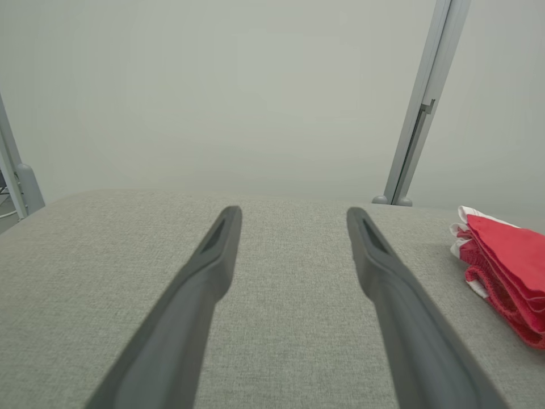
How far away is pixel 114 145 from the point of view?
73.1 centimetres

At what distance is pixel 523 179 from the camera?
66.3cm

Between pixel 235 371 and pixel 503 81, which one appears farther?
pixel 503 81

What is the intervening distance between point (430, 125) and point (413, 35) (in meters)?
0.207

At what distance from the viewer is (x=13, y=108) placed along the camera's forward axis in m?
0.709

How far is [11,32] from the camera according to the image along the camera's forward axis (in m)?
0.618

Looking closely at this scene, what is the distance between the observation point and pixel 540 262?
24.2 centimetres

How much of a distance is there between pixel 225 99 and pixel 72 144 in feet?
1.377

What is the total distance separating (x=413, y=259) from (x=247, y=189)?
0.517m

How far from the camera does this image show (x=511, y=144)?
62.2cm

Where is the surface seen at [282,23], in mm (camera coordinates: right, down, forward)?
(20, -374, 556)

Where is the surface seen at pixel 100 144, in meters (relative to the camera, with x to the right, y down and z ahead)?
(-0.432, -0.153, 0.733)

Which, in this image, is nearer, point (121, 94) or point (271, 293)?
point (271, 293)

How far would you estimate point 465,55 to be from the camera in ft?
1.783

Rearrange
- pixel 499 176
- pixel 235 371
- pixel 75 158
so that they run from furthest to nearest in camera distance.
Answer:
pixel 75 158, pixel 499 176, pixel 235 371

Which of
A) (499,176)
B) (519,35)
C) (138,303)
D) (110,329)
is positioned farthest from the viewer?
(499,176)

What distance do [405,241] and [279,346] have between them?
0.211 meters

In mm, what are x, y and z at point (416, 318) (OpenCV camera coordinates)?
(33, 26, 60)

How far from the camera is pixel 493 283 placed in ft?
0.806

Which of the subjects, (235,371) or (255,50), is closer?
(235,371)

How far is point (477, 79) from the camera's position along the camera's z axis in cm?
56.3

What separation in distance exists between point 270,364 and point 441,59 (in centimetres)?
67.2

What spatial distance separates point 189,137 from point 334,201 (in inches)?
16.96
